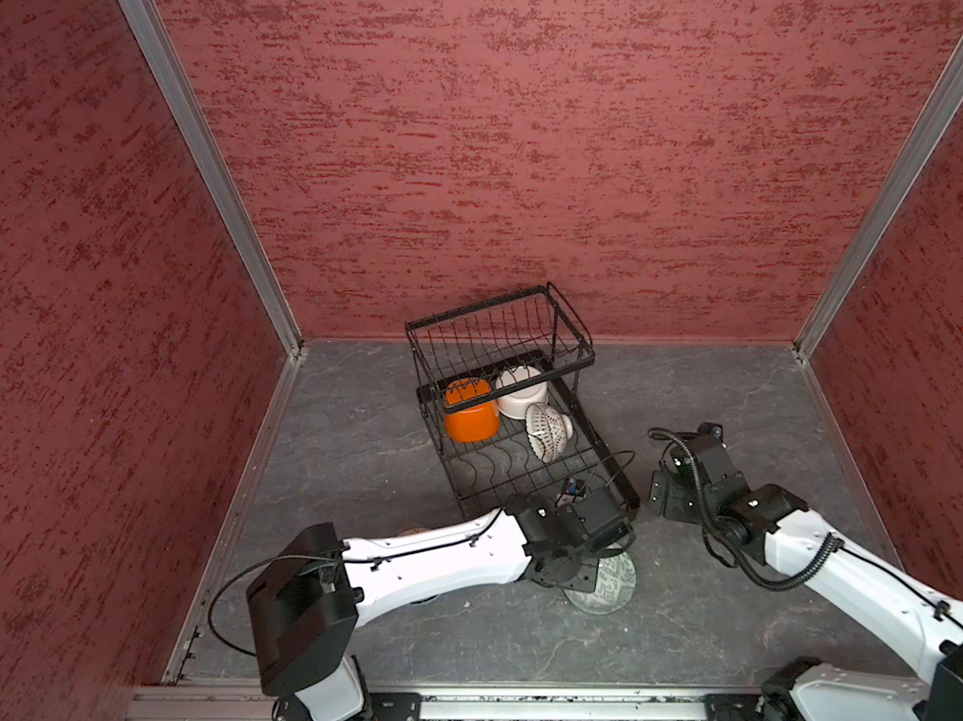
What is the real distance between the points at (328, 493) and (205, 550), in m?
0.220
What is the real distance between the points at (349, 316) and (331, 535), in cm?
84.1
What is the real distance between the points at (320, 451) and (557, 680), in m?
0.604
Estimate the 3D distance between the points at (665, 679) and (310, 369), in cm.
93.3
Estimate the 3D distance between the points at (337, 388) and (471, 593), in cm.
53.8
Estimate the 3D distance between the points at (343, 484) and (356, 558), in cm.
57.5
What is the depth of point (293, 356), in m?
1.272
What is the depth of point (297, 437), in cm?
107.3
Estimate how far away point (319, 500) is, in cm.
97.7
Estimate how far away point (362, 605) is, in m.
0.440
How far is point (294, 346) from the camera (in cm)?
125.4
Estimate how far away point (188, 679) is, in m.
0.801
